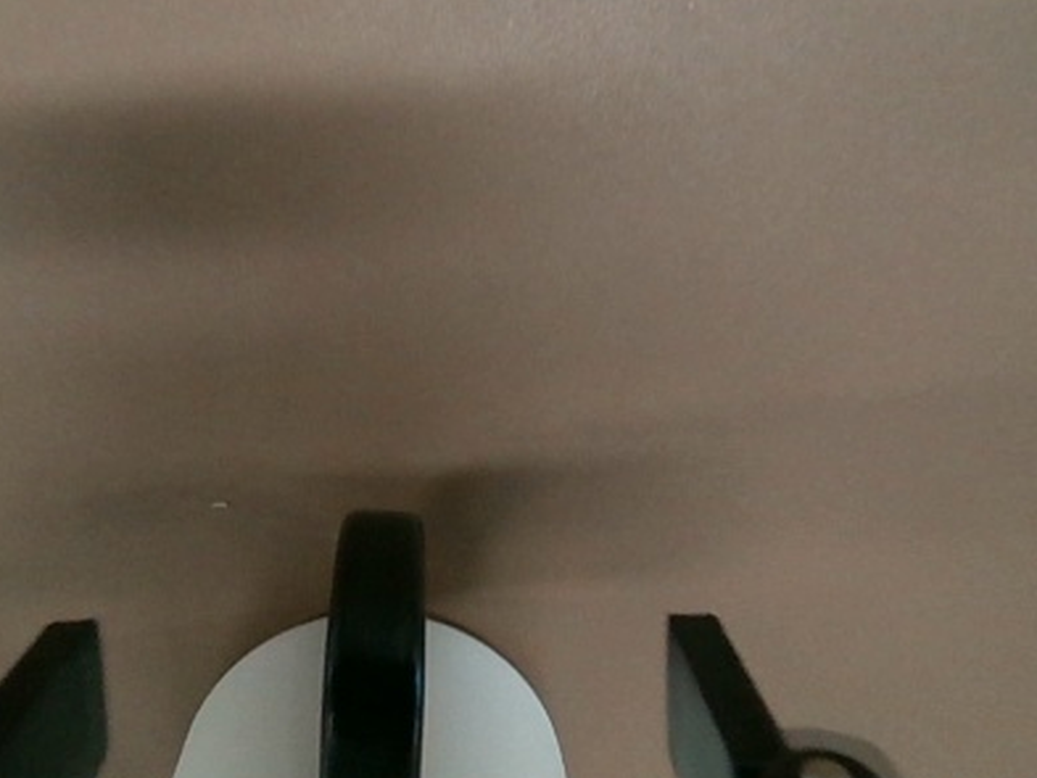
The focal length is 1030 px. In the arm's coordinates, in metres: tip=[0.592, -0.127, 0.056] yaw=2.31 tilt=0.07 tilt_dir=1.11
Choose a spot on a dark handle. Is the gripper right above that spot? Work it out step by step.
Dark handle: pixel (376, 663)
Going straight down, the gripper lands at: (386, 625)
Offset right in the picture ≈ -0.001 m
Offset up in the picture ≈ -0.004 m
Picture right, in the arm's axes = (cos(yaw), sin(yaw)) = (cos(2.31), sin(2.31)) = (-0.674, 0.739)
Picture up, in the arm's axes = (-sin(yaw), cos(yaw)) = (-0.739, -0.674)
Move = offset right × picture right + offset up × picture up = -0.001 × (-0.674, 0.739) + (-0.004) × (-0.739, -0.674) = (0.004, 0.002) m
Target = tip + move = (0.592, -0.127) + (0.004, 0.002) = (0.596, -0.125) m
Length of the move = √(0.004² + 0.002²) = 0.004 m
Lined up (within 0.02 m)? 0.004 < 0.02, so yes
